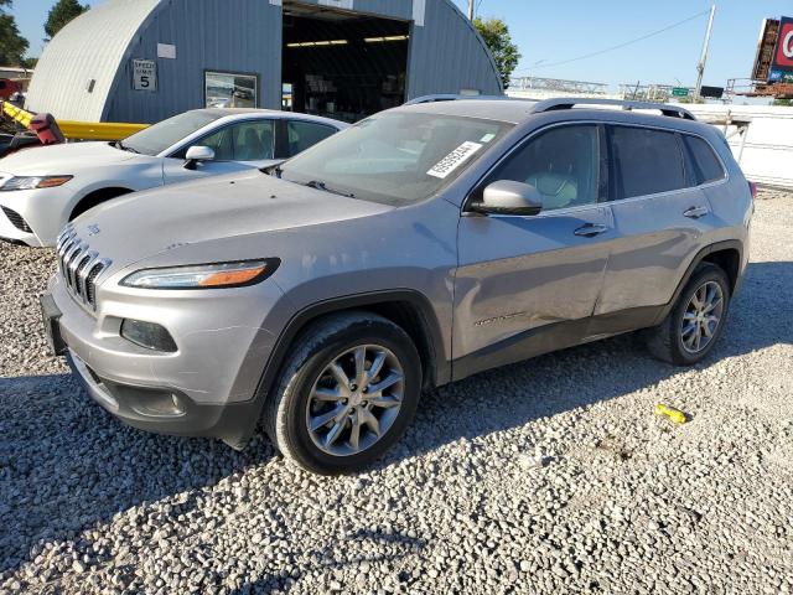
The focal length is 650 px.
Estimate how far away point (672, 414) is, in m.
3.992
